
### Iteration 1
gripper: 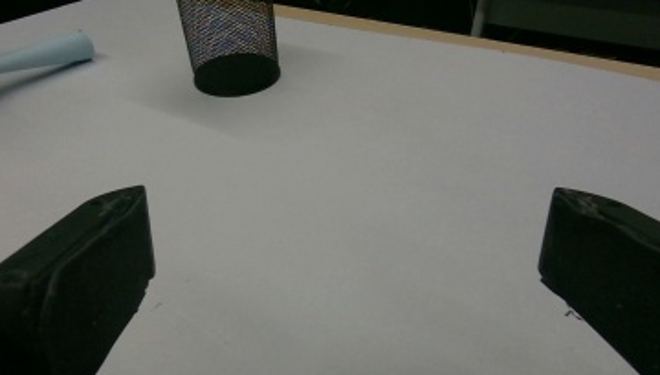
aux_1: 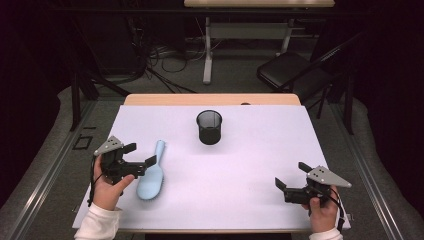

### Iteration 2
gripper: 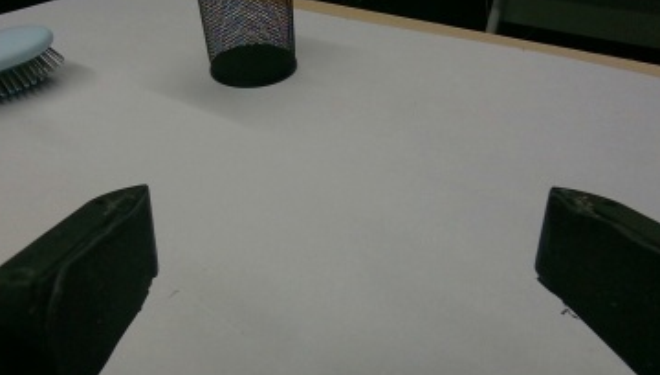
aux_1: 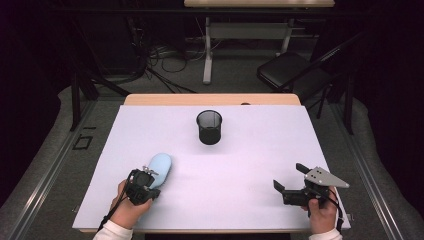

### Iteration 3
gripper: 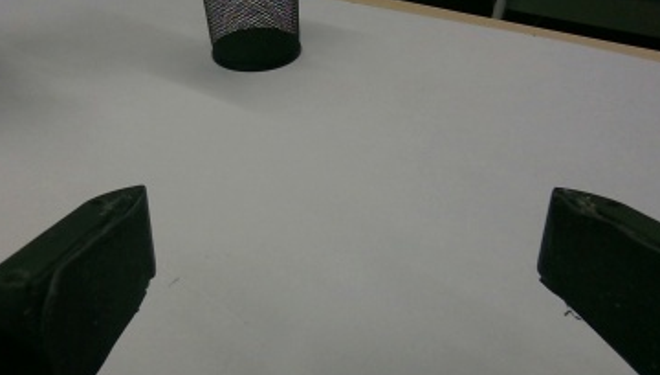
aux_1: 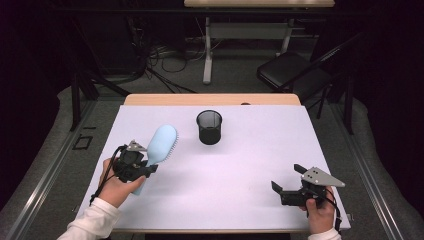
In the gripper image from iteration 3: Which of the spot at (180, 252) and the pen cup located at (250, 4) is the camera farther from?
The pen cup located at (250, 4).
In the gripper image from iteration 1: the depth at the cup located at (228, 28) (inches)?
About 12.2in.
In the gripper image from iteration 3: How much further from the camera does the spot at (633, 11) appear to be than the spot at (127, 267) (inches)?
About 50.5in.
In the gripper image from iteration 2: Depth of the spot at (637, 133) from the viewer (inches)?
About 11.7in.
